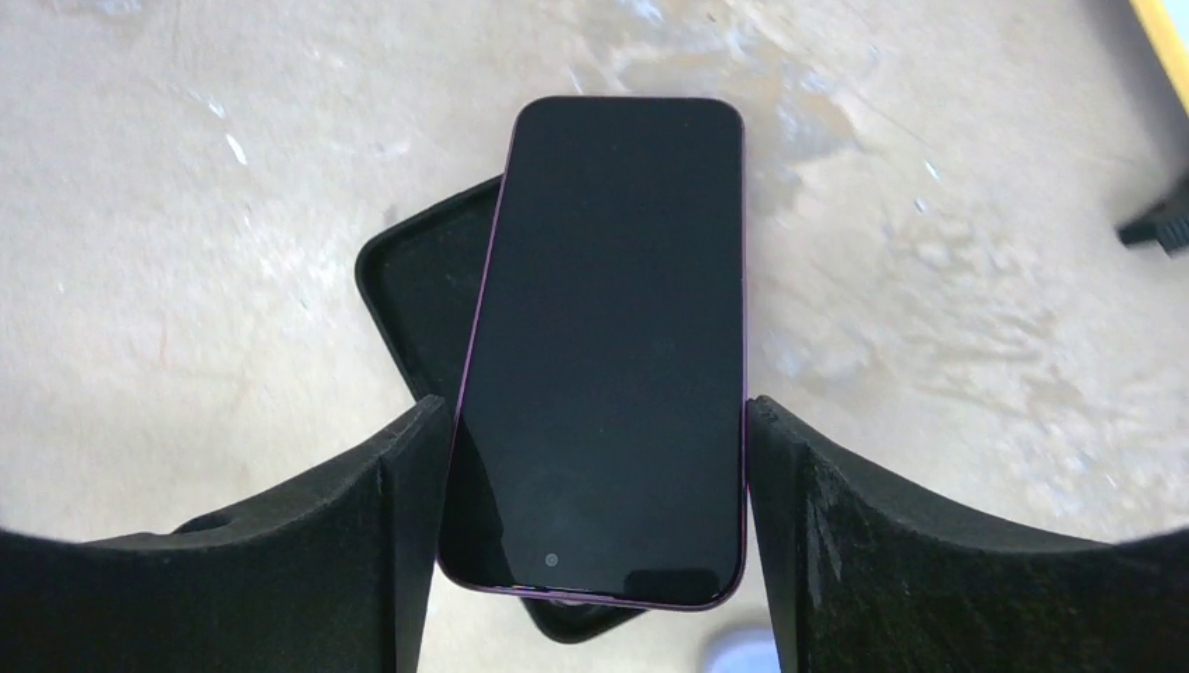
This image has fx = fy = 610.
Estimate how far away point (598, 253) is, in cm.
16.3
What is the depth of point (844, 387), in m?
0.215
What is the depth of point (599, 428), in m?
0.149
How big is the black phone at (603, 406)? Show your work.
Actual size ≈ 14.0 cm
Opposite edges: (587, 602), (630, 98)
Apparent size = √((630 − 587)² + (602 − 98)²) = 506 px
